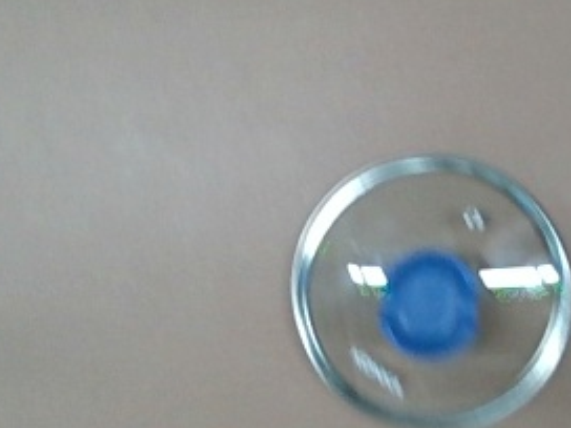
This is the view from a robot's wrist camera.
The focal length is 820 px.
In camera coordinates, pixel (280, 355) has a depth of 0.523 meters.
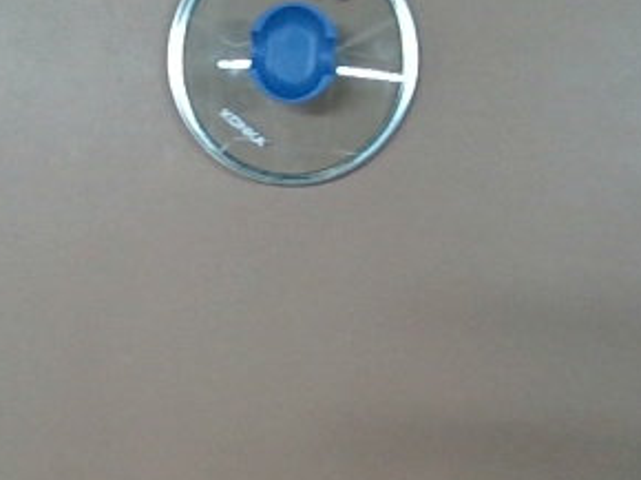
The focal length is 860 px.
In camera coordinates, pixel (582, 350) has a depth of 0.650 meters.
